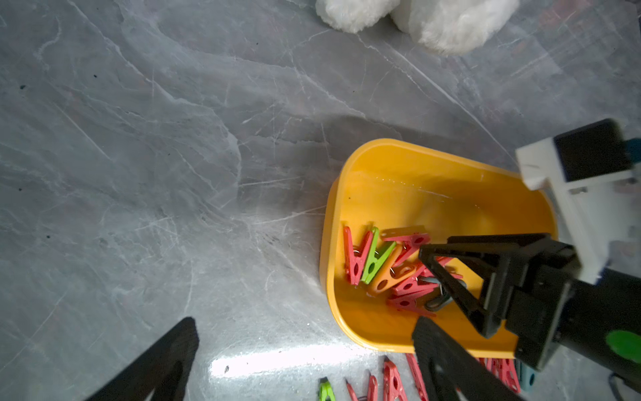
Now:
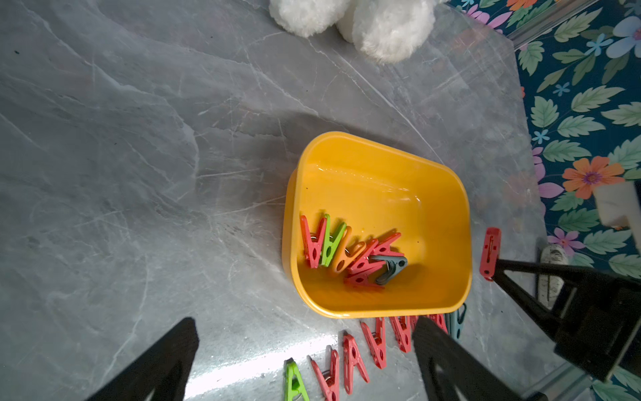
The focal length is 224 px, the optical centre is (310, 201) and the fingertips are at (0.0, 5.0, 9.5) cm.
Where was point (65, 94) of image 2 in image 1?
[130, 110]
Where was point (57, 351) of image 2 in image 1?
[118, 340]
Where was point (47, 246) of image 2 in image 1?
[113, 246]
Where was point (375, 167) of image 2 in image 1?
[430, 176]
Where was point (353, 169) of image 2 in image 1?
[403, 178]
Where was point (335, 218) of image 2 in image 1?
[382, 232]
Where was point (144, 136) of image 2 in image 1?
[193, 146]
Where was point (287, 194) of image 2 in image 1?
[327, 204]
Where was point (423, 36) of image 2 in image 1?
[503, 17]
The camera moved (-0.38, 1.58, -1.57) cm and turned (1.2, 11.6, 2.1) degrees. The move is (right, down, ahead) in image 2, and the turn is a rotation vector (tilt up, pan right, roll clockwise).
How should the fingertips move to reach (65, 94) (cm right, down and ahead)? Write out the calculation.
Match in image 1: (130, 110)
Lens distortion: small
With the camera's turn undone = (130, 110) rotated by (-1.2, -11.6, -2.1) degrees = (38, 105)
Disparity in x = 38 - 65 = -27 px
Pixels from centre = 38 - 310 = -272 px
Depth = (focal length · move right - pixels from centre · move ahead) / disparity = (224 · (-0.38) - (-272) · (-1.57)) / (-27) = (-85.12 - 427.04) / (-27) = -512.16 / (-27) = 19.0 cm
Right of the camera ≈ -20.9 cm
Down from the camera ≈ -8.6 cm
Offset = (right, down, depth) - fingertips = (-20.9, -8.6, 19.0) - (0.0, 5.0, 9.5) = (-20.9, -13.6, 9.5) cm
Would closing now pinch that exact spot? no
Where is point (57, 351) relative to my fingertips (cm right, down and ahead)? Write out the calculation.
Match in image 1: (118, 340)
Lens distortion: small
With the camera's turn undone = (118, 340) rotated by (-1.2, -11.6, -2.1) degrees = (24, 391)
Disparity in y = 391 - 351 = 40 px
Pixels from centre = 391 - 201 = 190 px
Depth = (focal length · move down - pixels from centre · move ahead) / disparity = (224 · 1.58 - 190 · (-1.57)) / 40 = (353.92 - (-298.3)) / 40 = 652.22 / 40 = 16.3 cm
Right of the camera ≈ -18.5 cm
Down from the camera ≈ 10.3 cm
Offset = (right, down, depth) - fingertips = (-18.5, 10.3, 16.3) - (0.0, 5.0, 9.5) = (-18.5, 5.3, 6.8) cm
Would closing now pinch that exact spot? no
